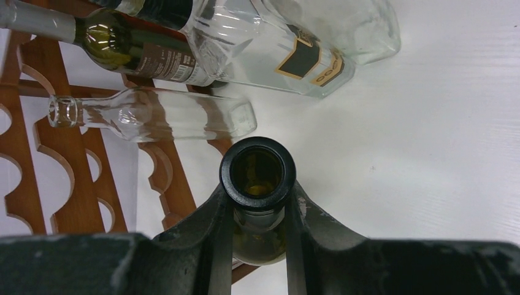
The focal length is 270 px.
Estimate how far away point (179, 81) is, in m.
0.392
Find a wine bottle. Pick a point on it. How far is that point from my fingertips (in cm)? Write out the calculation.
Where the fingertips would meet: at (260, 181), depth ~ 14.9 cm
Wine bottle: at (146, 114), depth ~ 28.7 cm
Ahead = object depth - fingertip depth = 28.7 - 14.9 = 13.8 cm
Right of the fingertips ~ -12.6 cm
Down from the fingertips ~ -5.6 cm
Distance = sqrt(ahead**2 + right**2 + down**2) = sqrt(13.8**2 + (-12.6)**2 + (-5.6)**2) = 19.5 cm
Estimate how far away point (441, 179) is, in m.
0.276
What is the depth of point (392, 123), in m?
0.302
